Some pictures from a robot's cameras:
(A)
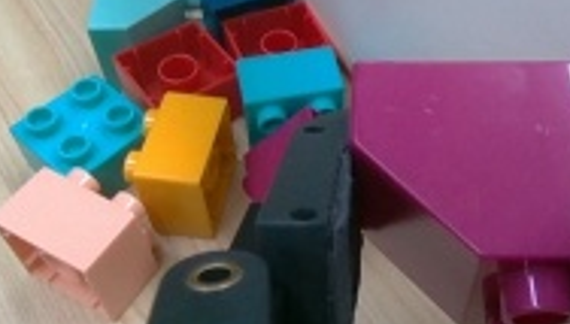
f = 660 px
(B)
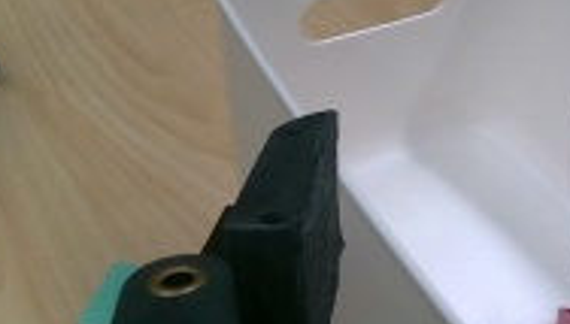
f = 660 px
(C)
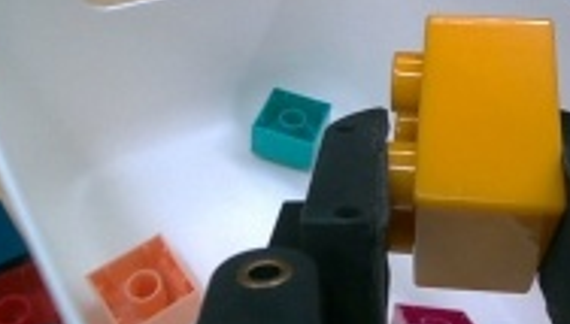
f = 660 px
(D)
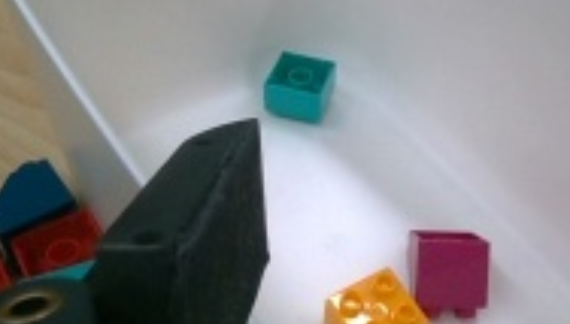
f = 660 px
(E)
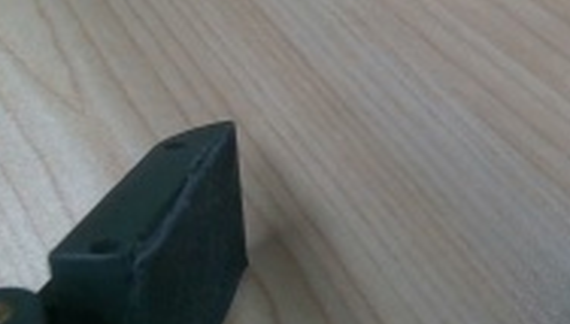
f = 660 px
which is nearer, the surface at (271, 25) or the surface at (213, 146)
the surface at (213, 146)
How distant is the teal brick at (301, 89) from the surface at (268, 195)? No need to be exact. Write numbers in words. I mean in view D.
six centimetres
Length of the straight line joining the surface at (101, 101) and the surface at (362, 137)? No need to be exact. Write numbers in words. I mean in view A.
fifteen centimetres
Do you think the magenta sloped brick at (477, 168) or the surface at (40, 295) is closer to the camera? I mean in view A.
the magenta sloped brick at (477, 168)
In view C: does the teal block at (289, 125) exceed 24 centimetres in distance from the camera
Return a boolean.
true
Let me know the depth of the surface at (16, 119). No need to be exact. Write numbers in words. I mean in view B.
forty-one centimetres
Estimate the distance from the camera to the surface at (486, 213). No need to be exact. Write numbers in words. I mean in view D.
thirty-three centimetres
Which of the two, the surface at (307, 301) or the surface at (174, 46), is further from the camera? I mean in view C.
the surface at (174, 46)
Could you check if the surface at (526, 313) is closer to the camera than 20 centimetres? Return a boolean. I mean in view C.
false
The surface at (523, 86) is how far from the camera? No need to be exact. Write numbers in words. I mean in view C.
nine centimetres
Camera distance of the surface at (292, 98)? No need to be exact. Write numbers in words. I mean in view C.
thirty-four centimetres
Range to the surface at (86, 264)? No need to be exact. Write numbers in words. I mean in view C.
thirty centimetres
